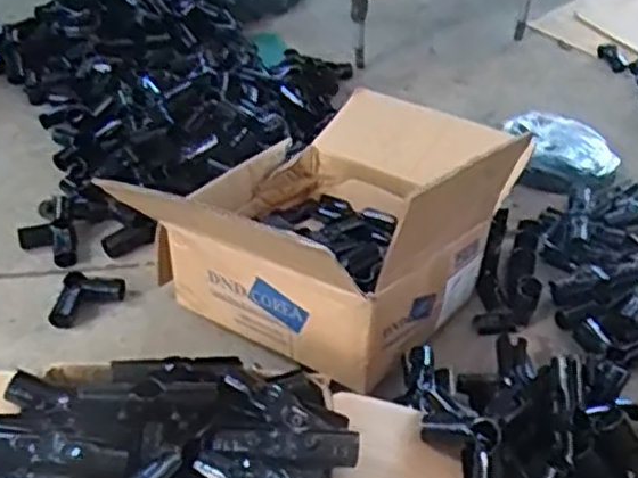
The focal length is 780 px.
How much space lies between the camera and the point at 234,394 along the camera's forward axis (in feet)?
2.56

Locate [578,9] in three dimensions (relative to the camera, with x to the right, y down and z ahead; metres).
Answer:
(0.602, -0.533, 1.810)

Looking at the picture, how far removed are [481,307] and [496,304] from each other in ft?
0.07

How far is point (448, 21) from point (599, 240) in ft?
2.27

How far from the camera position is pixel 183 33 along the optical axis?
1615 millimetres

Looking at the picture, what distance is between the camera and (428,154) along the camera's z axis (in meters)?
1.14

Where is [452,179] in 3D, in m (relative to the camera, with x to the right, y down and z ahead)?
(0.140, -0.062, 0.817)

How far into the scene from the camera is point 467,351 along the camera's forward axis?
3.330 feet

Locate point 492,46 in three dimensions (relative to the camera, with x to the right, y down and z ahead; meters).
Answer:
(0.371, -0.412, 1.668)

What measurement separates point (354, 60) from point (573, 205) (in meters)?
0.57

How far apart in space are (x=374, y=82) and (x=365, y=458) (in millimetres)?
972

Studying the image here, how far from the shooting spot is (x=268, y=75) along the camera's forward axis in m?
1.41

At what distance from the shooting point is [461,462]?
2.555 ft

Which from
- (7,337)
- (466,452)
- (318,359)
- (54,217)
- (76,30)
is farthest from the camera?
(76,30)

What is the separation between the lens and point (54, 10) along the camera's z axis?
64.26 inches

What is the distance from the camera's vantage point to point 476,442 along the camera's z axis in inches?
29.72

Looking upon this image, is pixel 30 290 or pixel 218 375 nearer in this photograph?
pixel 218 375

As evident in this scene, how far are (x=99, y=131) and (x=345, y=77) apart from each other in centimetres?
46.2

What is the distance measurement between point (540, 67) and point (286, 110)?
0.63 meters

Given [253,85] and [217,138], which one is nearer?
[217,138]

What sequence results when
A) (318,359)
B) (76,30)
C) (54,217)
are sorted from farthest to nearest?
(76,30) → (54,217) → (318,359)

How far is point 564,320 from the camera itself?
103.0 centimetres

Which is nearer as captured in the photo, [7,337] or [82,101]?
[7,337]
